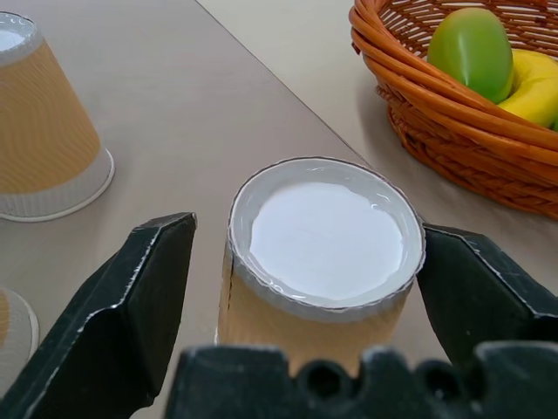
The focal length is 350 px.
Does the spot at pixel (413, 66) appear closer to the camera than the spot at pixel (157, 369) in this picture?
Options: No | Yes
No
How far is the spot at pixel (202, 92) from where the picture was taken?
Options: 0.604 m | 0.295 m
0.295 m
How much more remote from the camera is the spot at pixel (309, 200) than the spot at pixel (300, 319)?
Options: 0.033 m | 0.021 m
0.021 m
